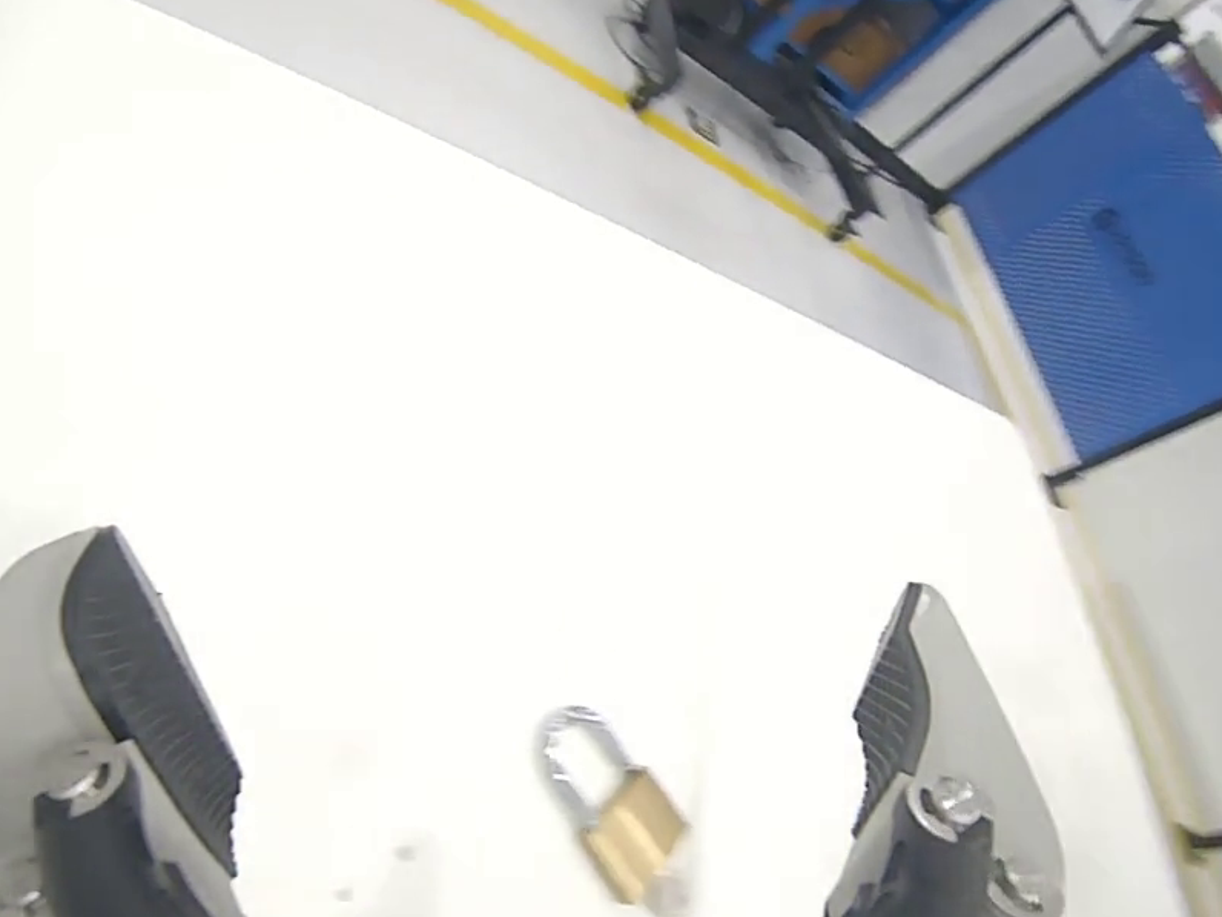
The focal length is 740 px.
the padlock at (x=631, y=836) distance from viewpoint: 29.9 cm
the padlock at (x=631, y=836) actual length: 9.5 cm
